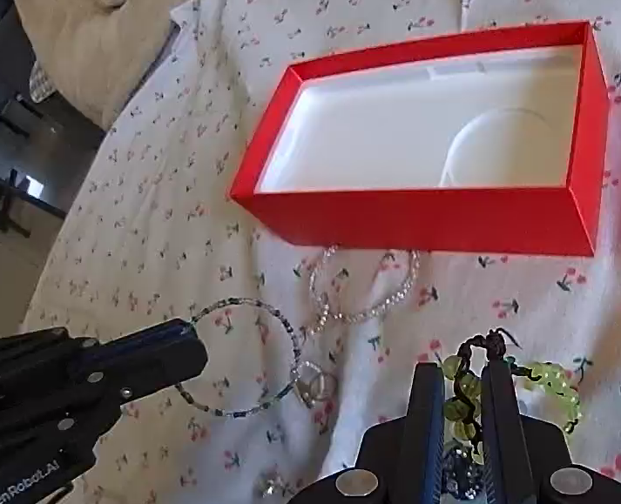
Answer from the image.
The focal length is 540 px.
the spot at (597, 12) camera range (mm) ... 249
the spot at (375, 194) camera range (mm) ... 227
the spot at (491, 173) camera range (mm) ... 219
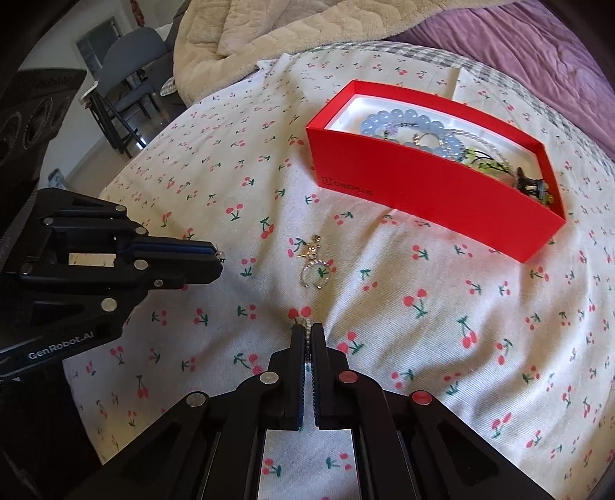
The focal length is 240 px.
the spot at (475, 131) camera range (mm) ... 130
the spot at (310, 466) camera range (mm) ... 95
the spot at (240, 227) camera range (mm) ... 168
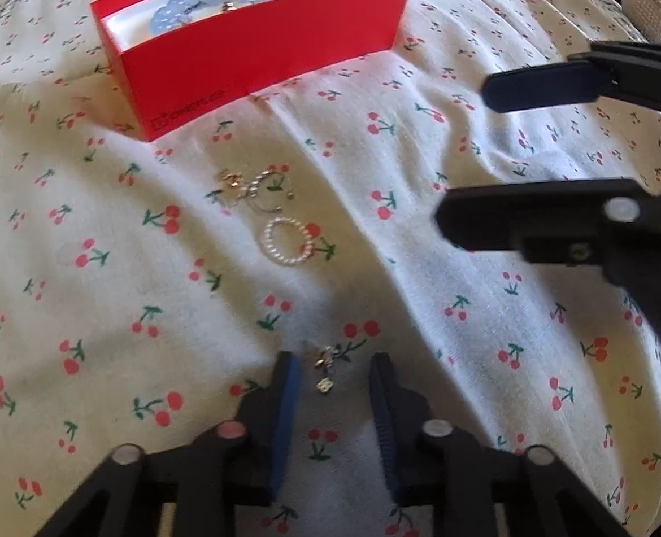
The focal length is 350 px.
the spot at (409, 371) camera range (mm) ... 120
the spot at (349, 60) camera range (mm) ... 197
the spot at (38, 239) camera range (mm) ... 117
